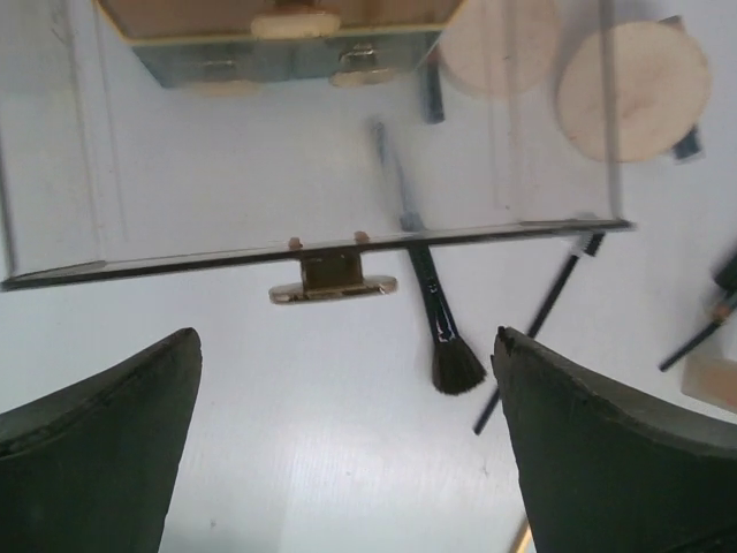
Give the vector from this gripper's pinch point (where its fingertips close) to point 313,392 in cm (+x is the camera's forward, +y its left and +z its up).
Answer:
(19.1, 3.1, -6.1)

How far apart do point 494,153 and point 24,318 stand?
33.2 centimetres

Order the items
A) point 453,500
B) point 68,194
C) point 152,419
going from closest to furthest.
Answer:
point 152,419, point 68,194, point 453,500

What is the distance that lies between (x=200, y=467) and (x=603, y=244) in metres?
0.327

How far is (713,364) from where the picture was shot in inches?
14.58

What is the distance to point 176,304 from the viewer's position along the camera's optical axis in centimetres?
32.2

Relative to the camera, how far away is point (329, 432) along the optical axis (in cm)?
34.3

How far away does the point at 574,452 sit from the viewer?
0.097 meters

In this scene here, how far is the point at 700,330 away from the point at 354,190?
0.939ft

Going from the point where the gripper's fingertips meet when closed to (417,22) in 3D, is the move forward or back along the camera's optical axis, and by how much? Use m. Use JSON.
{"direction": "forward", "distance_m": 0.105}

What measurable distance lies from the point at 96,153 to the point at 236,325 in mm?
142

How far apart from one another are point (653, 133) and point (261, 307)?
0.285 meters

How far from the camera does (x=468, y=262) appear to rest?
0.352m

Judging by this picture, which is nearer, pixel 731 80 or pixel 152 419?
pixel 152 419

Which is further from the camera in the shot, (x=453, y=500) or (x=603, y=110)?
(x=453, y=500)

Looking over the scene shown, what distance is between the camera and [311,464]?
343 mm

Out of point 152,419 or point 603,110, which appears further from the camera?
point 603,110

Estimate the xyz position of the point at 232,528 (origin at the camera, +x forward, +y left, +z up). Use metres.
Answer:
(0.336, 0.095, -0.174)

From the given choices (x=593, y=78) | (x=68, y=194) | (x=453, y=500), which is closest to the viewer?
(x=68, y=194)

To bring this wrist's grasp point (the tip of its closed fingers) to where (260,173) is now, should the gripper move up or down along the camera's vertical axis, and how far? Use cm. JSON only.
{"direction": "up", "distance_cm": 8.7}

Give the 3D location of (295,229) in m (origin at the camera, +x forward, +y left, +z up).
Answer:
(0.332, 0.049, 0.031)

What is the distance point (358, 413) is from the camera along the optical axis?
0.346 metres

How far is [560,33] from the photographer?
0.353 m

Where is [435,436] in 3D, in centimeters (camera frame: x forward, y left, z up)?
(35.6, -4.8, -11.4)

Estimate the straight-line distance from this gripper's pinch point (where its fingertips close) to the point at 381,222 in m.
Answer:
0.199

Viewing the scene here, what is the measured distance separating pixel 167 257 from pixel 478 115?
9.14 inches

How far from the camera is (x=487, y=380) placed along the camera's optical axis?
360 millimetres
